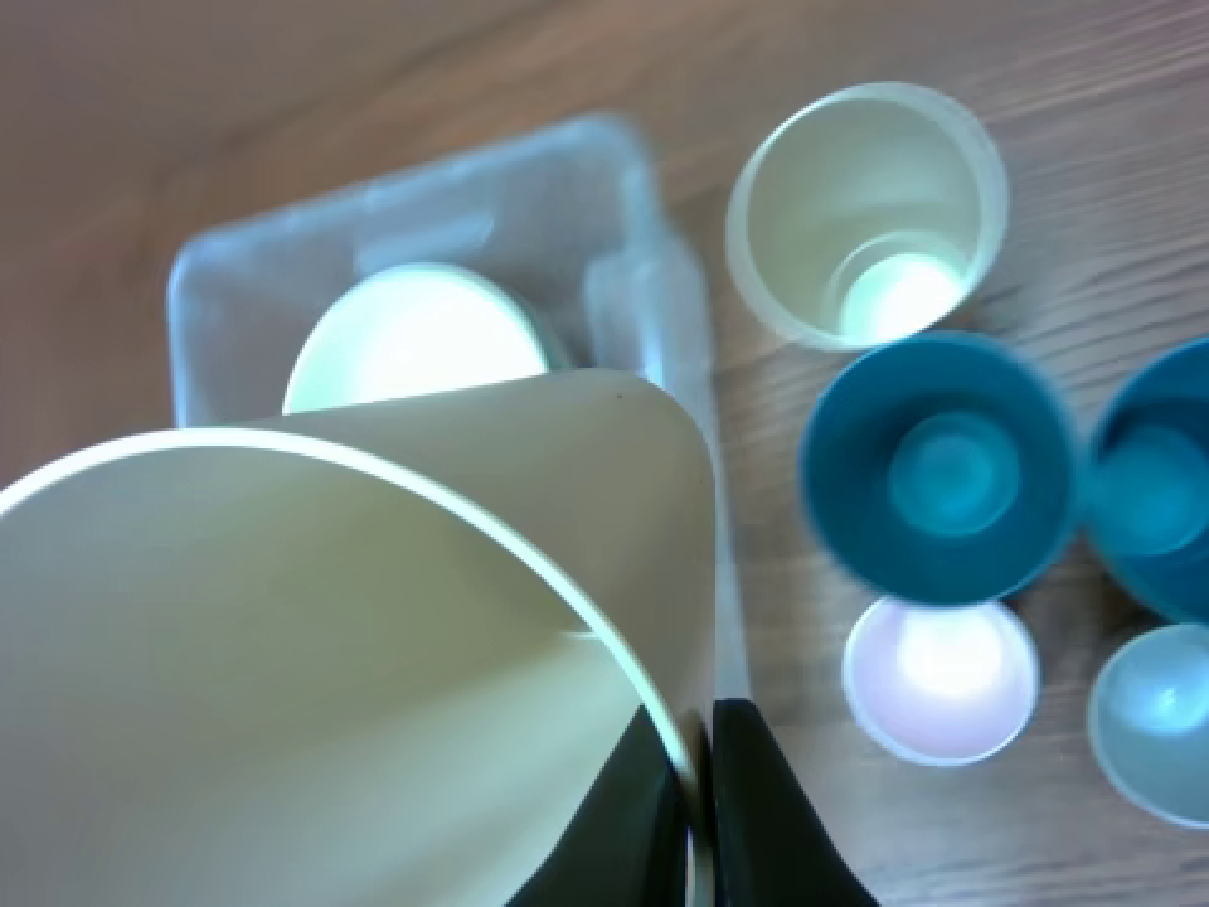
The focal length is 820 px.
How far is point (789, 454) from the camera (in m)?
0.453
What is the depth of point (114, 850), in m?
0.107
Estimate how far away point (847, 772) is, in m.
0.432
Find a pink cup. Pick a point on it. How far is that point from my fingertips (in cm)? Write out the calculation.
Where the fingertips would meet: pixel (686, 750), depth ~ 9.5 cm
Pink cup: pixel (938, 663), depth ~ 38.6 cm
Forward = object depth - fingertip depth = 38.6 - 9.5 = 29.1 cm
Right of the fingertips ~ 11.9 cm
Down from the fingertips ~ 6.6 cm
Straight-line distance = sqrt(forward**2 + right**2 + down**2) = sqrt(29.1**2 + 11.9**2 + 6.6**2) = 32.1 cm
